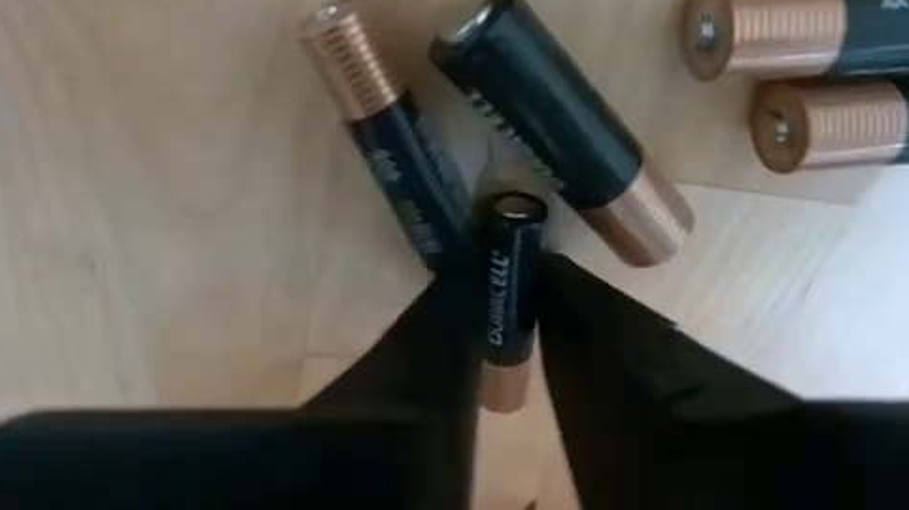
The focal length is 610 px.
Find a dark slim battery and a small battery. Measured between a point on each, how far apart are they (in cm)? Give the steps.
Dark slim battery: pixel (902, 121), depth: about 8.5 cm
Small battery: pixel (775, 27), depth: about 7.9 cm
Gap in the image plane: about 2.4 cm
Depth gap = 8.5 - 7.9 = 0.6 cm
Distance = sqrt(gap in the image plane^2 + depth gap^2) = sqrt(2.4^2 + 0.6^2) = 2.5 cm
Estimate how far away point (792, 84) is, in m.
0.09
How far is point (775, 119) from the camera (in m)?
0.09
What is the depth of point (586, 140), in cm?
8.4
